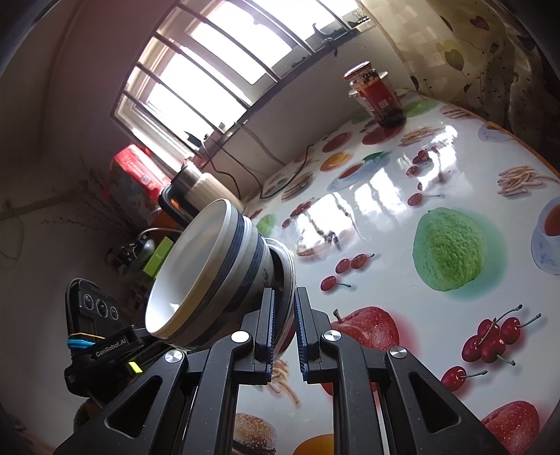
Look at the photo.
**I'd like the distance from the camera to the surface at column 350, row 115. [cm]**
54.8

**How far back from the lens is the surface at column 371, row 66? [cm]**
27.7

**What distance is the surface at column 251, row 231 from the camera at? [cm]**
13.0

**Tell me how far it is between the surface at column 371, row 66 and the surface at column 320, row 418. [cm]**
50.9

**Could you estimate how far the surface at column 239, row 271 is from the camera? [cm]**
10.9

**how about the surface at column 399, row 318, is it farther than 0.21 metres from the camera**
no

